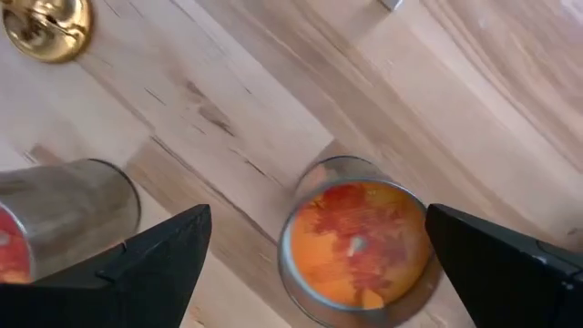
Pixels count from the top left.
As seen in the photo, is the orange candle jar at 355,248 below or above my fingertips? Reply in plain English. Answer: The orange candle jar at 355,248 appears below the fingertips in the photo.
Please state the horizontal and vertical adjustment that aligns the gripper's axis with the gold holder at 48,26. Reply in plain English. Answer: You'd go 18.9 cm left and 7.4 cm up.
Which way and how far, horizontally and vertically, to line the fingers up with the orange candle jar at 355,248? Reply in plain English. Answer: Go 1.9 cm right and 3.7 cm down.
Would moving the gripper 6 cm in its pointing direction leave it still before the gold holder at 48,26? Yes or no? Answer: Yes.
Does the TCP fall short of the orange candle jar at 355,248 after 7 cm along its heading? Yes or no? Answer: No.
